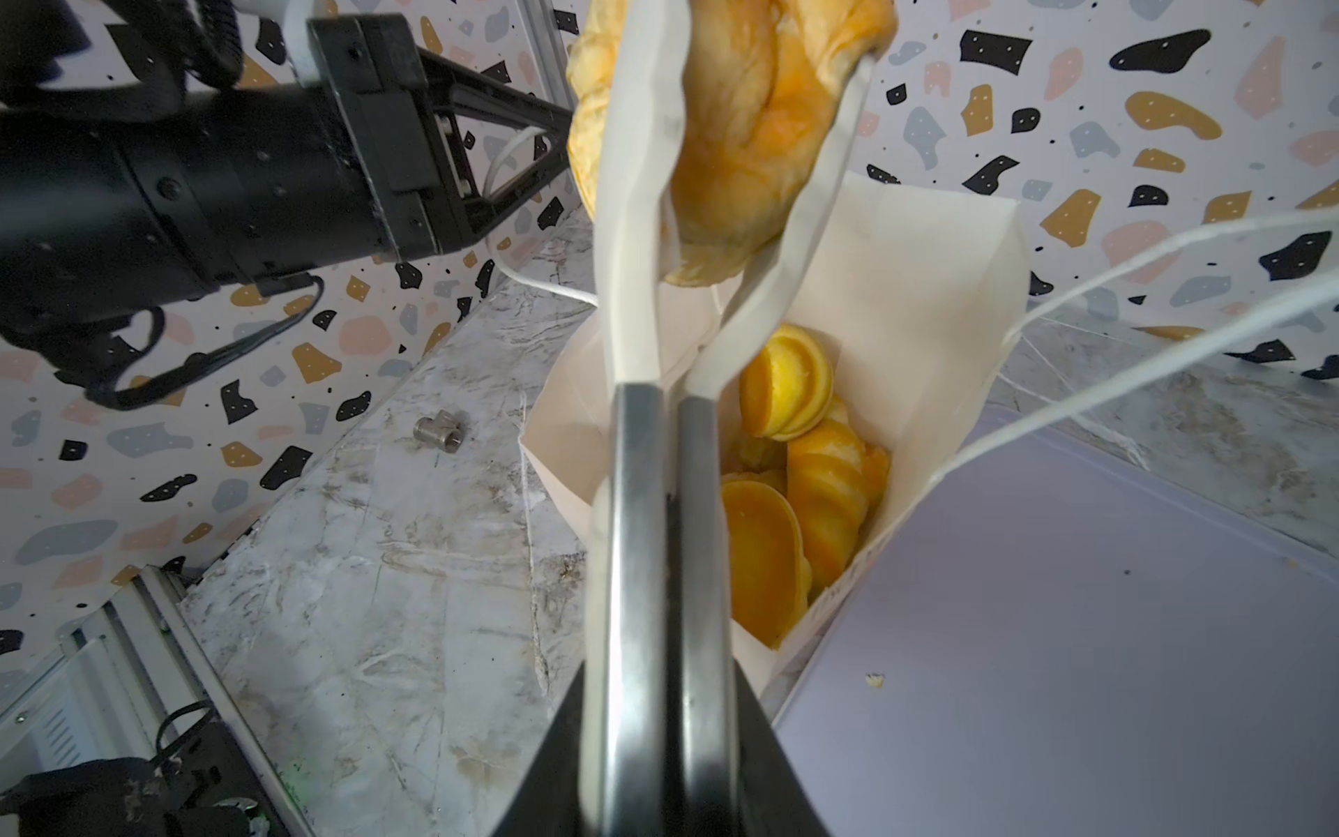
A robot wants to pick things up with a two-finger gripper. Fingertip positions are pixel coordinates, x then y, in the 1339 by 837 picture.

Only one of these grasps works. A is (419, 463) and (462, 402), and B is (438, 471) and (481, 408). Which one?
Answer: A

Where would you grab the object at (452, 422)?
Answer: [[428, 454], [457, 410]]

